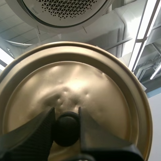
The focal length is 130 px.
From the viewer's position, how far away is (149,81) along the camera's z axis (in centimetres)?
390.1

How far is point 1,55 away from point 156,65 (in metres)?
3.386

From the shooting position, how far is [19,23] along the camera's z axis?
5.433 ft

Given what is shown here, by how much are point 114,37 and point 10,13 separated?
1421mm

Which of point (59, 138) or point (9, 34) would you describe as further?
point (9, 34)

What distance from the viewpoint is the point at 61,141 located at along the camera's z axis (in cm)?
11.3

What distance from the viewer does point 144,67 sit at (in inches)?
132.20

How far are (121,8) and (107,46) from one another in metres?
0.556

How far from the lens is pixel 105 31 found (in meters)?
1.852

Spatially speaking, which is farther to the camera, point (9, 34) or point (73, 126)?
point (9, 34)

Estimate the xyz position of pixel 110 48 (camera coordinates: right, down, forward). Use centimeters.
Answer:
(48.4, -52.8, 212.7)

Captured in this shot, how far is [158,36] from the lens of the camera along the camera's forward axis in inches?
82.17

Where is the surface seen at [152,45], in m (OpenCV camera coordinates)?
(1.539, -0.747, 2.760)

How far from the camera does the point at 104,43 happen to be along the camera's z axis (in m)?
2.007

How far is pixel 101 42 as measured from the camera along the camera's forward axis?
1.974 m

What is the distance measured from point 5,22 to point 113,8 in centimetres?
140.4

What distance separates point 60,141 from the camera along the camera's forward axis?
0.113 meters

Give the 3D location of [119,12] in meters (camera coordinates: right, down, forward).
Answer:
(0.526, -0.919, 1.737)

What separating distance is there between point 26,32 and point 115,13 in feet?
4.068
